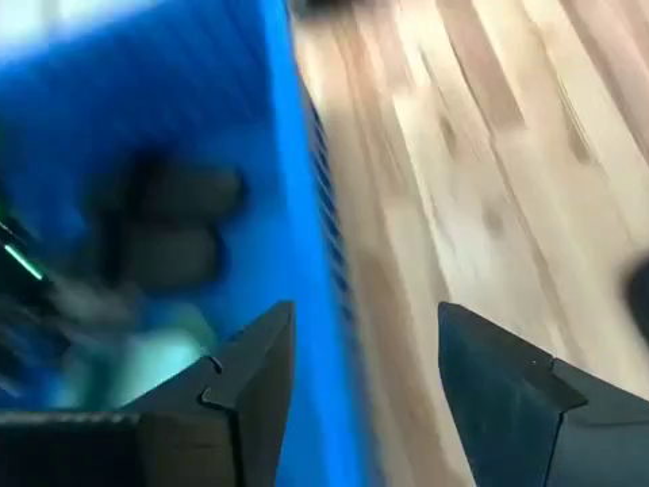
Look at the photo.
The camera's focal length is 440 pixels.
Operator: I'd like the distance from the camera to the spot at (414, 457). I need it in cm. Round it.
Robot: 41 centimeters.
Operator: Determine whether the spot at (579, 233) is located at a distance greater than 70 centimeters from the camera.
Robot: No.
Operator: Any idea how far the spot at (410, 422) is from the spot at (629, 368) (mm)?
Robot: 201 millimeters.
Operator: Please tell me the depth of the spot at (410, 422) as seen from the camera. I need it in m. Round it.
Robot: 0.42 meters.
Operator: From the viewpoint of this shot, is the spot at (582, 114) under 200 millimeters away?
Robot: No.
